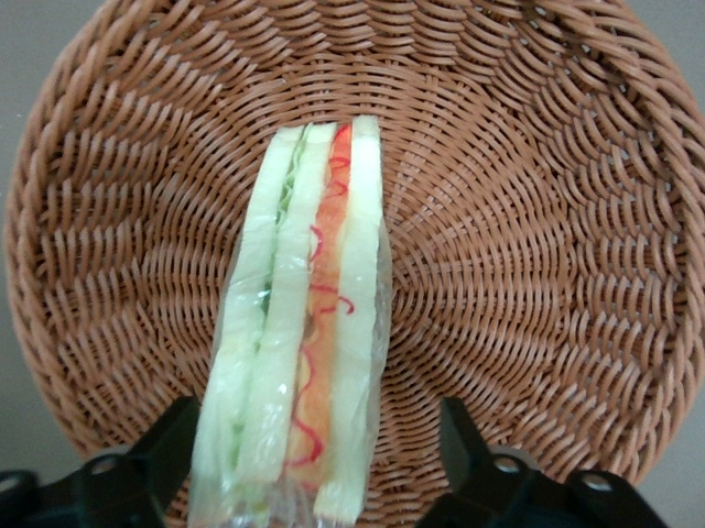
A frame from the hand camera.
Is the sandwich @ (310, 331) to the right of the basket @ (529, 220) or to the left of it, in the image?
left
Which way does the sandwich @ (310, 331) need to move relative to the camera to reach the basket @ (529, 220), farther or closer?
farther
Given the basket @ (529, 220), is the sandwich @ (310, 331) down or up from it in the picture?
down
